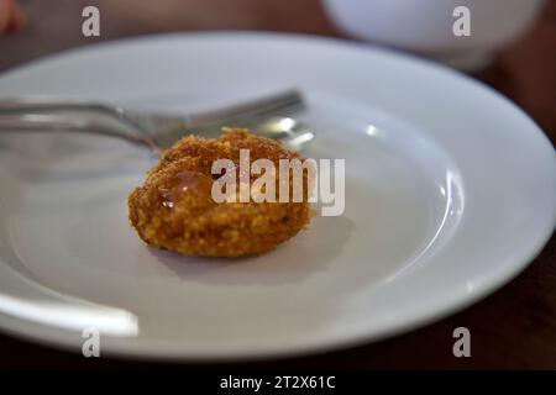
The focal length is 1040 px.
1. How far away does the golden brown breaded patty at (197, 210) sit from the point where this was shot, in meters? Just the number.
0.363
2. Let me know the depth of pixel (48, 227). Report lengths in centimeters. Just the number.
39.0
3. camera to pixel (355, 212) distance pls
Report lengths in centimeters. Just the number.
39.4
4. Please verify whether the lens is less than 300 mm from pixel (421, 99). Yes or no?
no
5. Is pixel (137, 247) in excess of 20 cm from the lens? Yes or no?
yes
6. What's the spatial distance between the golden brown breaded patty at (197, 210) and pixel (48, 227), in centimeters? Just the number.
6.4
